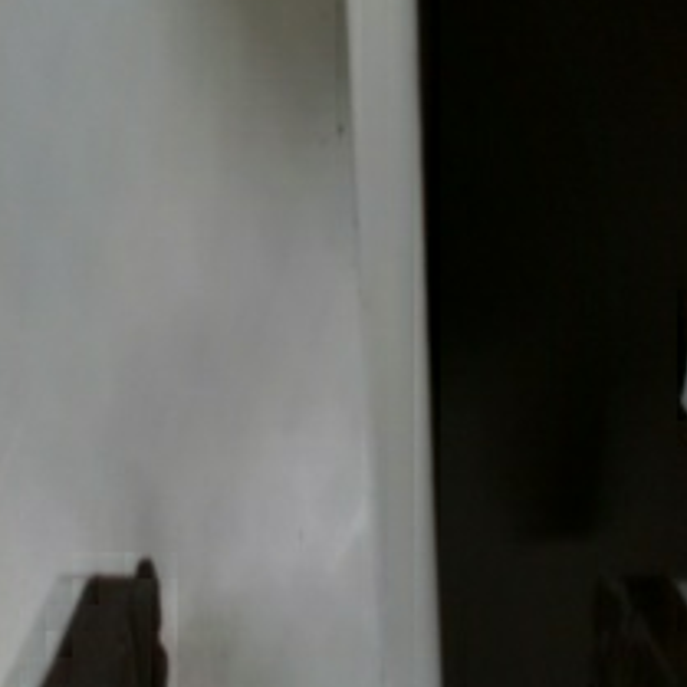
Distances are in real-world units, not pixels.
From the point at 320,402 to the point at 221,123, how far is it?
3.0cm

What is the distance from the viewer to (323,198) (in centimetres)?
8.1

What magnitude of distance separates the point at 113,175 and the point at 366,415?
45mm

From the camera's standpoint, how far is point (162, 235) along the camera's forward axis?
0.081 metres

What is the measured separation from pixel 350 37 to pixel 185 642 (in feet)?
0.216

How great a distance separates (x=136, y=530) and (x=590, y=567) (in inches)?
3.17

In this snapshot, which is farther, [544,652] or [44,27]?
[544,652]

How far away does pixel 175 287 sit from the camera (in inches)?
3.26

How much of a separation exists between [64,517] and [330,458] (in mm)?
46

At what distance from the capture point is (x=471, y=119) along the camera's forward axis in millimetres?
80

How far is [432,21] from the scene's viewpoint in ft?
0.254

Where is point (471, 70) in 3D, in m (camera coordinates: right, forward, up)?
(0.019, 0.079, 0.023)

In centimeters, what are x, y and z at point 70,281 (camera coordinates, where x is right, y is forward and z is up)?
(-4.3, 8.2, 0.6)

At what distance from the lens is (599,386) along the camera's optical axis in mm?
88

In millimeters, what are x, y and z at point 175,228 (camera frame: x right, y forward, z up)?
(-26, 81, 10)

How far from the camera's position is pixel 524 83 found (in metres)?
0.079

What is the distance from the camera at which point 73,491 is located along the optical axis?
0.089 m

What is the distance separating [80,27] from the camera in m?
0.076

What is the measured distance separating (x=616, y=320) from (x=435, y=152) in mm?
34
